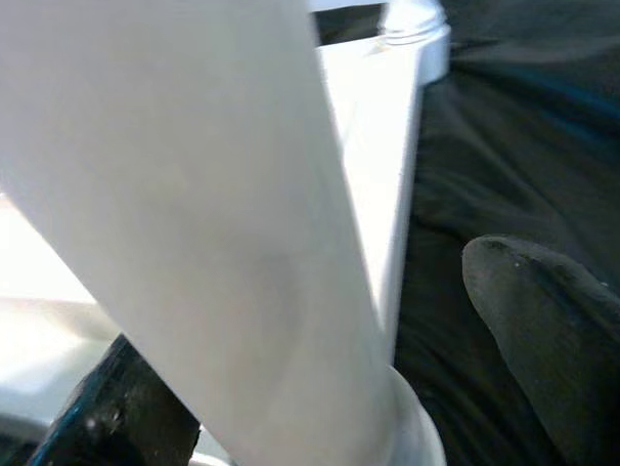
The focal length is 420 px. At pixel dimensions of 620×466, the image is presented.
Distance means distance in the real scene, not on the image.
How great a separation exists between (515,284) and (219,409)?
5.8 centimetres

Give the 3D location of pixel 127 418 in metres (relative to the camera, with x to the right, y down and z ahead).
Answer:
(-0.028, 0.028, 0.062)

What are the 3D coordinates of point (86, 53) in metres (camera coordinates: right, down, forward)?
(-0.023, -0.018, 0.041)

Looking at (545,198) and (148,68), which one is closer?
(148,68)

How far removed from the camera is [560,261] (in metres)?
0.08

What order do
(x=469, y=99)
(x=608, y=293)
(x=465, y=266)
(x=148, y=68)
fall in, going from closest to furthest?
(x=148, y=68) → (x=608, y=293) → (x=465, y=266) → (x=469, y=99)

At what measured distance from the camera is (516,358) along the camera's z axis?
0.08 m

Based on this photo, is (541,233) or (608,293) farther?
(541,233)

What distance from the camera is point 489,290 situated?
8.8cm

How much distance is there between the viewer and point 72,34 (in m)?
0.04

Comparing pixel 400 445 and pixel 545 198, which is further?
pixel 545 198

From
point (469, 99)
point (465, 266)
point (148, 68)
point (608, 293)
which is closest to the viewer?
point (148, 68)

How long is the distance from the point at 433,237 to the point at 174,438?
0.17 meters

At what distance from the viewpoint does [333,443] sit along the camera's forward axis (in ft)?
0.23

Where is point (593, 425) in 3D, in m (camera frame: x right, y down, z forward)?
(0.042, 0.028, 0.062)

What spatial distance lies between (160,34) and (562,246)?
204 millimetres

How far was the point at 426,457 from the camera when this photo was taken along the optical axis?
0.281ft

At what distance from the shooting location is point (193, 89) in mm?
46

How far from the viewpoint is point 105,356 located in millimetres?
60

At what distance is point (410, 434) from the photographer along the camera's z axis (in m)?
0.09

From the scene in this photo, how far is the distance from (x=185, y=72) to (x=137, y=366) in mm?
40

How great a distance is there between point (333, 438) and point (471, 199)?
0.614ft
